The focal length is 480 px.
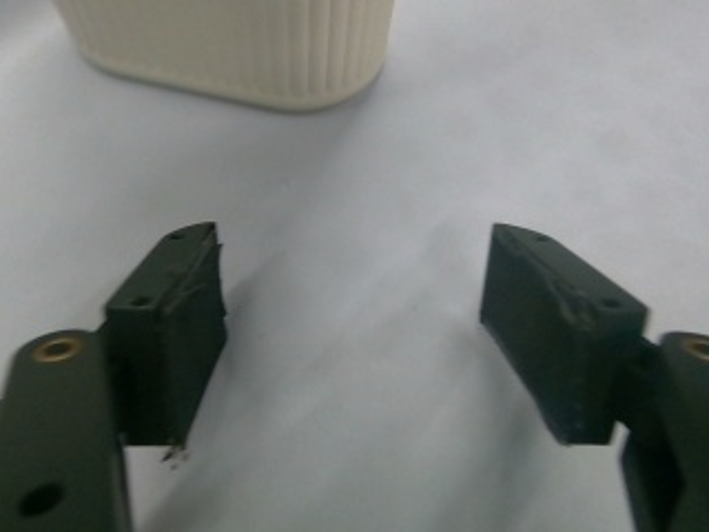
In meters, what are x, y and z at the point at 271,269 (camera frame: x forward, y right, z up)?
(0.118, -0.021, -0.001)

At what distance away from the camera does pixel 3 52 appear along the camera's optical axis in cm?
14.1

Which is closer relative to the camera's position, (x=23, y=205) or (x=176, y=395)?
(x=176, y=395)

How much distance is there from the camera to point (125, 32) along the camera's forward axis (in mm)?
125

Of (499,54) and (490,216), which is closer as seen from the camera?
(490,216)

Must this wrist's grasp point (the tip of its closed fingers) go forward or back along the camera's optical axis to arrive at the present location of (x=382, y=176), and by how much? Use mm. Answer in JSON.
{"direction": "forward", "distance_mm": 20}

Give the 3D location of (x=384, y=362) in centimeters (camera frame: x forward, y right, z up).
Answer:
(11.0, 0.7, -2.2)

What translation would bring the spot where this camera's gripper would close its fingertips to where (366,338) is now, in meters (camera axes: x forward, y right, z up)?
(0.000, 0.000, -0.015)

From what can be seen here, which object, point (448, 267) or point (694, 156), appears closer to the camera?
point (448, 267)

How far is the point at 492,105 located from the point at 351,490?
11.3 centimetres

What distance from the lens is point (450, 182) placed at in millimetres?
133

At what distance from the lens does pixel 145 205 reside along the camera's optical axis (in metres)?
0.123

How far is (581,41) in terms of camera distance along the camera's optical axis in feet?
0.526

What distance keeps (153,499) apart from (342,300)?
0.191 ft

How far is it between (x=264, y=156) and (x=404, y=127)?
0.134 ft

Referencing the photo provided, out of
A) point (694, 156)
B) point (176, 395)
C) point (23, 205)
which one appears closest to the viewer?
point (176, 395)

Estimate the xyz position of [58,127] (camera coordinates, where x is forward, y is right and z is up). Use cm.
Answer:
(13.1, -8.4, 3.9)

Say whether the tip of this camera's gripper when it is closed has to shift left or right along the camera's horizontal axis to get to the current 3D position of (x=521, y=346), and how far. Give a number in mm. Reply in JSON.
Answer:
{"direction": "right", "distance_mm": 27}

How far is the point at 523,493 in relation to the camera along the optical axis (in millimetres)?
101

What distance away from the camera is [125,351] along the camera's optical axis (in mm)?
68

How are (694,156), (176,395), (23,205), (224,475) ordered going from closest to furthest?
1. (176,395)
2. (224,475)
3. (23,205)
4. (694,156)

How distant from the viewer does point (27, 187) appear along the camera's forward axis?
0.122m

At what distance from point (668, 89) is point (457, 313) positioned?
4.10 inches

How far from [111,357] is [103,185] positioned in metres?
0.073

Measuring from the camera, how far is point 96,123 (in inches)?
5.21

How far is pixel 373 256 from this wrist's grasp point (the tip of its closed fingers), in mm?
11

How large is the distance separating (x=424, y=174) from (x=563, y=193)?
0.038 m
